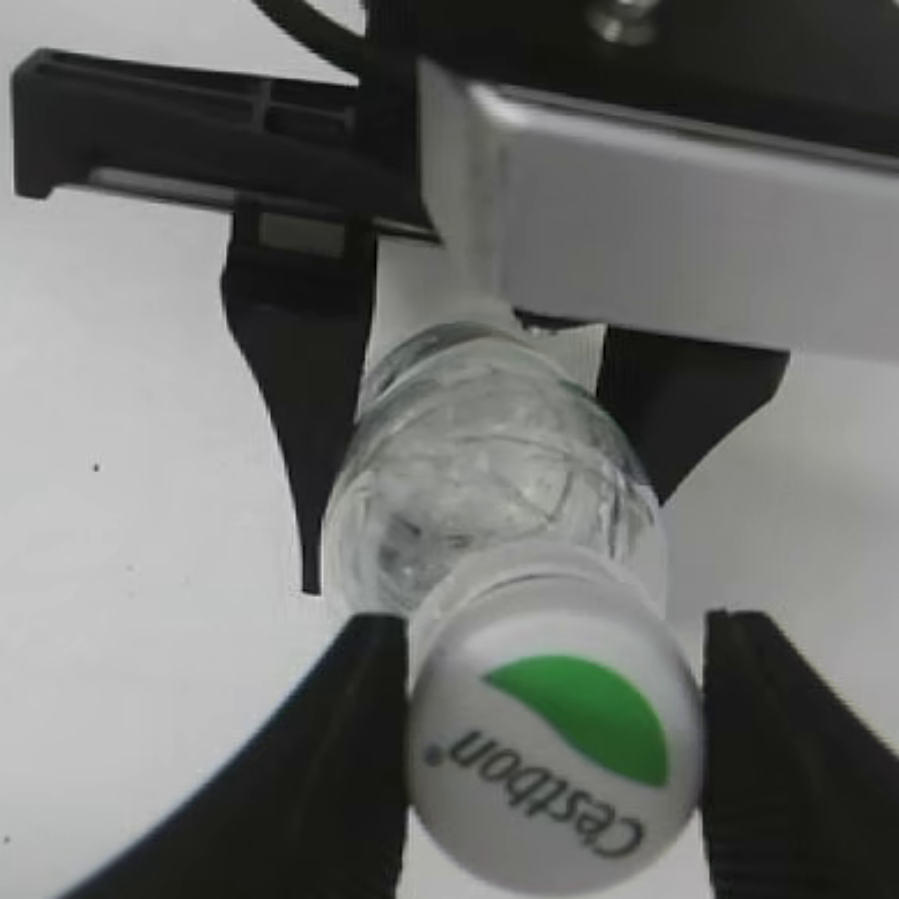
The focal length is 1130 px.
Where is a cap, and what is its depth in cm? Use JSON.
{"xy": [558, 726], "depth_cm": 11.2}
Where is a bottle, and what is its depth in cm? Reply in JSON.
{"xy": [491, 518], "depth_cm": 17.7}
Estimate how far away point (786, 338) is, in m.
0.123
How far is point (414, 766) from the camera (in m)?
0.115
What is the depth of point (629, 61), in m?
0.103
